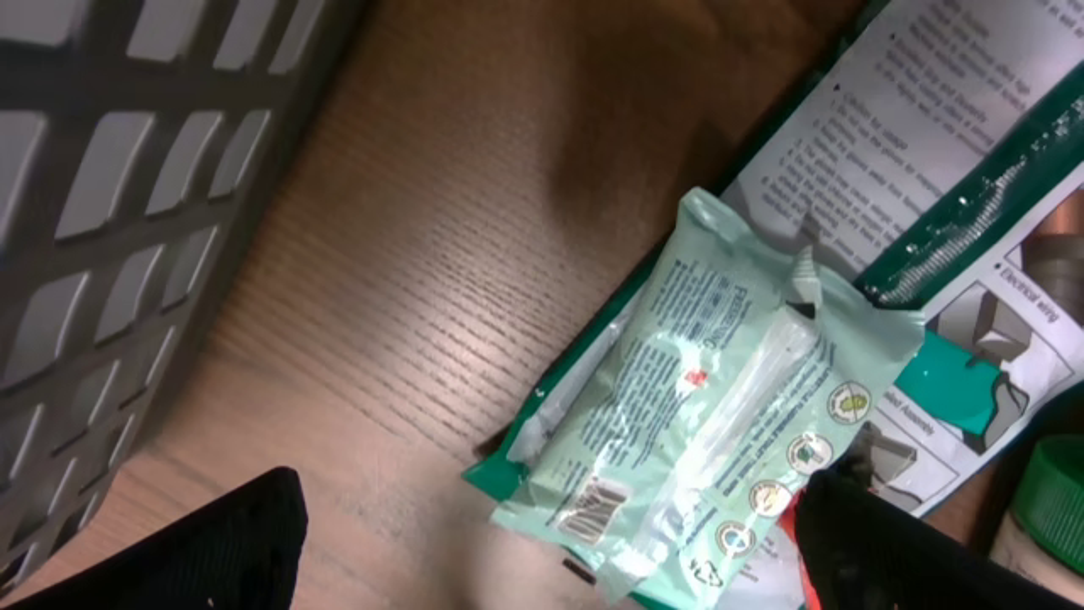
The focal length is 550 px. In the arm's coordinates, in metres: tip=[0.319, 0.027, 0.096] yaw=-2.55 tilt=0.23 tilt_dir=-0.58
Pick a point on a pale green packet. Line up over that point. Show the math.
Pale green packet: pixel (735, 387)
Spot straight below the gripper: (570, 326)
Offset right in the picture ≈ 0.051 m
Offset up in the picture ≈ -0.007 m
Picture right, in the arm's axes = (cos(yaw), sin(yaw)) = (cos(-2.55), sin(-2.55)) = (-0.830, -0.558)
Picture up, in the arm's axes = (-sin(yaw), cos(yaw)) = (0.558, -0.830)
Move = offset right · picture right + offset up · picture up = 0.051 · (-0.830, -0.558) + (-0.007) · (0.558, -0.830) = (-0.046, -0.023) m
Target = tip + move = (0.319, 0.027) + (-0.046, -0.023) = (0.273, 0.004) m
Length of the move = √((-0.046)² + (-0.023)²) = 0.051 m
Lined up before moving (within 0.02 m)? 0.051 ≥ 0.02, so no
